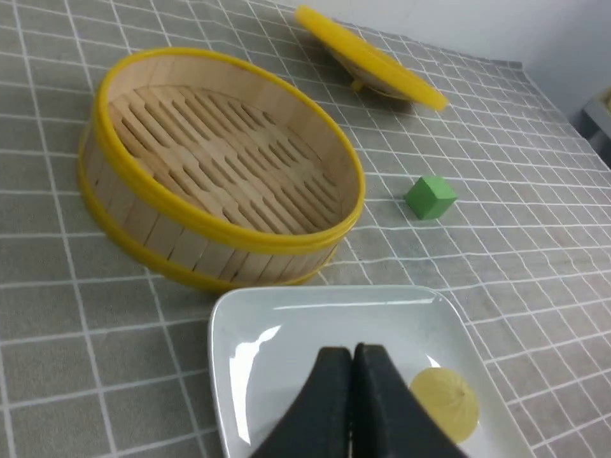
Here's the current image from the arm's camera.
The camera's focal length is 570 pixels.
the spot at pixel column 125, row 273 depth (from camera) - 0.405 m
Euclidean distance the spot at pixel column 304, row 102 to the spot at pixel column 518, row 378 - 0.321 m
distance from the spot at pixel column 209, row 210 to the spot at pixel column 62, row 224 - 0.102 m
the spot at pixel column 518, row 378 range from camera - 0.514 m
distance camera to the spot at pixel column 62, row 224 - 0.410 m
